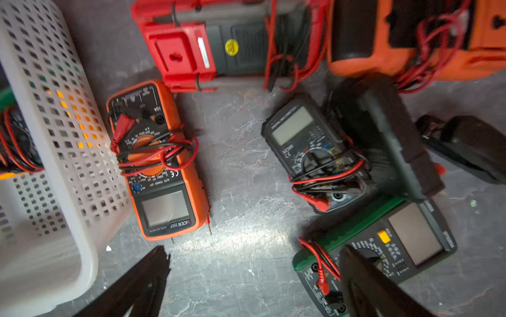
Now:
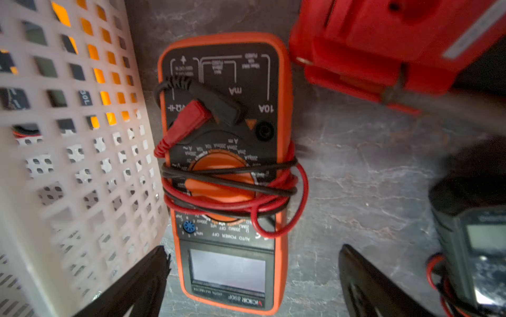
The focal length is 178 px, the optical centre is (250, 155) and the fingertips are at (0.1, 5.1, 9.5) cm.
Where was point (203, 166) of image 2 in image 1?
[135, 146]
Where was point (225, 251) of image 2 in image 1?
[159, 194]
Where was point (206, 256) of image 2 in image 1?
[150, 203]
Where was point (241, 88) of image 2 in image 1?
[144, 103]
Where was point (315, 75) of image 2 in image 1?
[175, 89]
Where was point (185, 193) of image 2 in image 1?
[128, 162]
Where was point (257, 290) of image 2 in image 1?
[184, 215]
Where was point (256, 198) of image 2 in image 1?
[162, 150]
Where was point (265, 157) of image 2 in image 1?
[163, 131]
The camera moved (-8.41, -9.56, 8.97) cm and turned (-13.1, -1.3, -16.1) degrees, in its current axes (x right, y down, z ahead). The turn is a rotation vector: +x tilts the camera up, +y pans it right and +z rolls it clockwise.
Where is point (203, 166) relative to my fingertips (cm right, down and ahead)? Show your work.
In image 1: (135, 146)
Lens distortion: small
With the camera's turn undone = (135, 146) rotated by (13.1, 1.3, 16.1) degrees = (147, 72)
Parallax in y = 72 - 166 = -94 px
Pixels from centre = 72 - 155 = -83 px
Depth = (focal length · move down - pixels from centre · move ahead) / parallax = (178 · (-9.56) - (-83) · 8.97) / (-94) = (-1701.68 - (-744.51)) / (-94) = -957.17 / (-94) = 10.2 cm
Right of the camera = (x - centre x) · depth / focal length = (203 - 250) · 10.2 / 178 = -2.7 cm
Down from the camera = (y - centre y) · depth / focal length = (166 - 155) · 10.2 / 178 = 0.6 cm
Offset = (right, down, depth) - fingertips = (-2.7, 0.6, 10.2) - (0.1, 5.1, 9.5) = (-2.8, -4.5, 0.7) cm
Between the fingers? no
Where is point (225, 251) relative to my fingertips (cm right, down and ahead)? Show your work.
In image 1: (159, 194)
Lens distortion: small
With the camera's turn undone = (159, 194) rotated by (13.1, 1.3, 16.1) degrees = (163, 127)
Parallax in y = 127 - 251 = -124 px
Pixels from centre = 127 - 155 = -28 px
Depth = (focal length · move down - pixels from centre · move ahead) / parallax = (178 · (-9.56) - (-28) · 8.97) / (-124) = (-1701.68 - (-251.16)) / (-124) = -1450.52 / (-124) = 11.7 cm
Right of the camera ≈ -1.6 cm
Down from the camera ≈ 5.9 cm
Offset = (right, down, depth) - fingertips = (-1.6, 5.9, 11.7) - (0.1, 5.1, 9.5) = (-1.7, 0.8, 2.2) cm
Between the fingers? no
